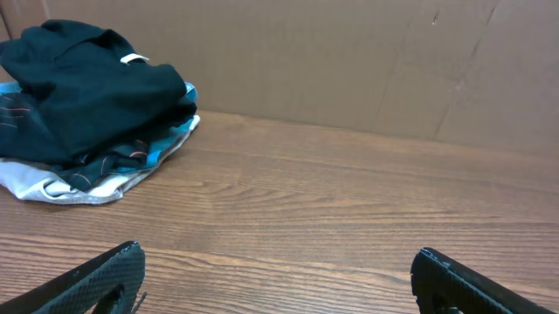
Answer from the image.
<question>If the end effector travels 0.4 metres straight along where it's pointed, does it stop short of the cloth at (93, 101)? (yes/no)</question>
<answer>no</answer>
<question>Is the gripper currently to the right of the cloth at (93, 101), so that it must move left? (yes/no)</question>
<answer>yes</answer>
